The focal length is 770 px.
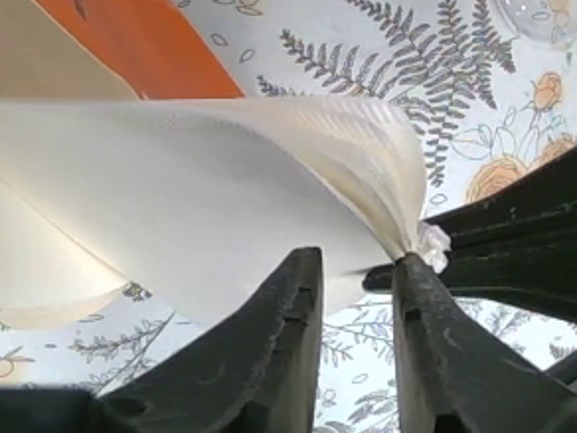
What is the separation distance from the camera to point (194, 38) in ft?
0.839

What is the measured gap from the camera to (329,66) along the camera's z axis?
0.998 feet

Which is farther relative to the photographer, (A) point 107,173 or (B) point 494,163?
(B) point 494,163

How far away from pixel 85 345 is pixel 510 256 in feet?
0.615

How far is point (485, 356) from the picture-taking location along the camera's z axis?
0.300ft

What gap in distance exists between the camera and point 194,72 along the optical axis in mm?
244

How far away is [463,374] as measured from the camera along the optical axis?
86mm

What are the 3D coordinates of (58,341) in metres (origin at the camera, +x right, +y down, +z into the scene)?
(-0.082, 0.044, 0.289)

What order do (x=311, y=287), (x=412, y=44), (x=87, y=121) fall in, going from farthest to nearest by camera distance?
(x=412, y=44) > (x=87, y=121) > (x=311, y=287)

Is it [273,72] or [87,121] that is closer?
[87,121]

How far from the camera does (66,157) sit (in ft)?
0.534

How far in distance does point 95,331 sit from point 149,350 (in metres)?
0.023

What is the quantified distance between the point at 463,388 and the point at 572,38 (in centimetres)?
31.7

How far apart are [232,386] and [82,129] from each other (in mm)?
85

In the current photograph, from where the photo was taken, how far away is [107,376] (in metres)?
0.302

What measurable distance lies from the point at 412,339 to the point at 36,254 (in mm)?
105

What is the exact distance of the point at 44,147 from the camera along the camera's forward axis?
16.3cm

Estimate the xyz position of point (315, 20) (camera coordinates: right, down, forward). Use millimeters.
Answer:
(11, -76, 296)

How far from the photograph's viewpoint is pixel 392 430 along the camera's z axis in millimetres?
378

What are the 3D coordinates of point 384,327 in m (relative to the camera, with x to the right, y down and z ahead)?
(0.045, 0.051, 0.356)

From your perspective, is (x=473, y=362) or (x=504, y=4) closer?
(x=473, y=362)

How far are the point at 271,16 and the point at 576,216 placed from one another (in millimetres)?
173

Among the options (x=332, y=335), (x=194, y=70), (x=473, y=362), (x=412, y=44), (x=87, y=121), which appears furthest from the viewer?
(x=332, y=335)
